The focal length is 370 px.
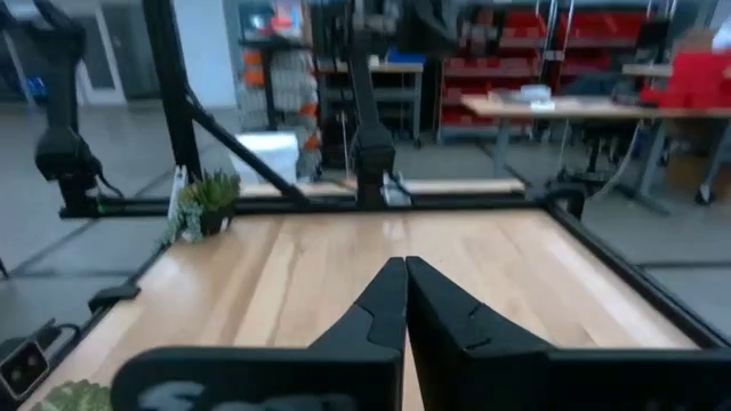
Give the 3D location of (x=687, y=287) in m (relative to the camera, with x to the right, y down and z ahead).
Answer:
(1.657, 0.409, 1.890)

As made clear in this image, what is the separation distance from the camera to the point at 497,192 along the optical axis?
821 mm

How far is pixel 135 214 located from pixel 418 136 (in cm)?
405.0

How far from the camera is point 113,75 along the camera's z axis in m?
4.986

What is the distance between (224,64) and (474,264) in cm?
524.7

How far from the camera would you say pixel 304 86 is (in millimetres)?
2695

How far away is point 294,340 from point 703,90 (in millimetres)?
3088

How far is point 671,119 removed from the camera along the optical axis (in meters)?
2.700

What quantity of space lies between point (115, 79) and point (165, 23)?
18.219 ft

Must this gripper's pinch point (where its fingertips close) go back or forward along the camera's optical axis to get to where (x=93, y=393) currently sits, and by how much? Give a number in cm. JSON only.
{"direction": "forward", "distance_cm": 2.7}

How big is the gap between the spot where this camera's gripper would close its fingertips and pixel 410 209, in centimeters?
66.6

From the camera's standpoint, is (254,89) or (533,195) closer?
(533,195)

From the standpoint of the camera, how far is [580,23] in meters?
4.134

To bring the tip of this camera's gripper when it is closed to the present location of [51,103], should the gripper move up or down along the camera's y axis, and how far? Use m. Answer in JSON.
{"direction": "up", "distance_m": 0.208}

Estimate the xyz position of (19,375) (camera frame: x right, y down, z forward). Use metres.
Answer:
(-0.339, 0.163, 0.358)

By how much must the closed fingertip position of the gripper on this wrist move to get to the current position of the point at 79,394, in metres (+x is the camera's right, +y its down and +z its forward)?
(-0.115, 0.049, 0.023)

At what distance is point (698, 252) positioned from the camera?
220.1cm

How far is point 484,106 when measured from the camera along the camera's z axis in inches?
102.70

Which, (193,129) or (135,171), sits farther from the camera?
(135,171)

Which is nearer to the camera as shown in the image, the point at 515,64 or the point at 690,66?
the point at 690,66

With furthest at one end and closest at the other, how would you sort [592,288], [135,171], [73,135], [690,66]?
1. [135,171]
2. [690,66]
3. [73,135]
4. [592,288]

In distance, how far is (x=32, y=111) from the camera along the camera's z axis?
15.564ft

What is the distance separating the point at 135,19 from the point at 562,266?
5.951 metres

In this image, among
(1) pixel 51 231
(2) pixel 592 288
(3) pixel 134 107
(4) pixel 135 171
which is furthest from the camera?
(3) pixel 134 107

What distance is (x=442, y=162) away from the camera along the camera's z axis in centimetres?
388.2

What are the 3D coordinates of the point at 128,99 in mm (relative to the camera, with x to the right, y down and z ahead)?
(-3335, -1513, 5110)

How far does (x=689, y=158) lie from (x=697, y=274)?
148.5 cm
